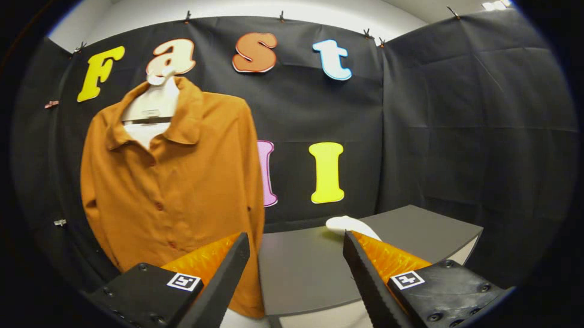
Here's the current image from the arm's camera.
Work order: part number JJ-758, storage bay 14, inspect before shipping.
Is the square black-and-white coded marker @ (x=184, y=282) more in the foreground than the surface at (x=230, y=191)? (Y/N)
Y
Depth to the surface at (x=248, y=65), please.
roughly 29.9 inches
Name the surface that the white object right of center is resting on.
a grey, flat-topped surface
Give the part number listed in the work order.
JJ-758
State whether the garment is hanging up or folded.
The garment is hanging up.
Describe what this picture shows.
A gripper's two fingers are in front of a collared orange-brown garment hanging against a black cloth backdrop decorated with colorful letters.
